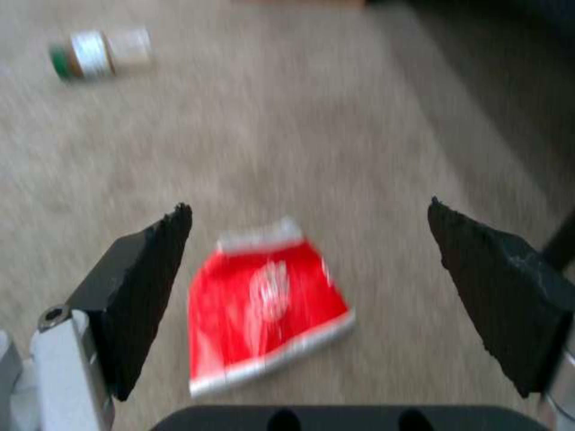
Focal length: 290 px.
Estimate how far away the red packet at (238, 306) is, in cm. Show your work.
True size ≈ 14.5 cm
Edges: (188, 330), (325, 266)
Size in the image = sqrt((325 - 188)^2 + (330 - 266)^2) = 151 px
Distance from the camera = focal length * true size / size in the image = 290 * 14.5 / 151 = 27.8 cm
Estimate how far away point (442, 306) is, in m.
0.331
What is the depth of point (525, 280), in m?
0.078
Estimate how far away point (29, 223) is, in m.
0.357
